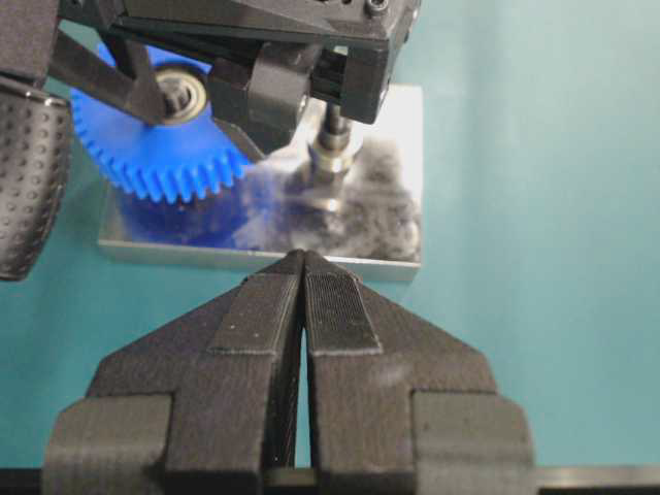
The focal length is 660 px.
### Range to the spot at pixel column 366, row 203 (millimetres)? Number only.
315

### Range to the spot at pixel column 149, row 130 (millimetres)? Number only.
272

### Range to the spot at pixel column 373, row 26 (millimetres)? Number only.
178

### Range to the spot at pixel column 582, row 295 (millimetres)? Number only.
326

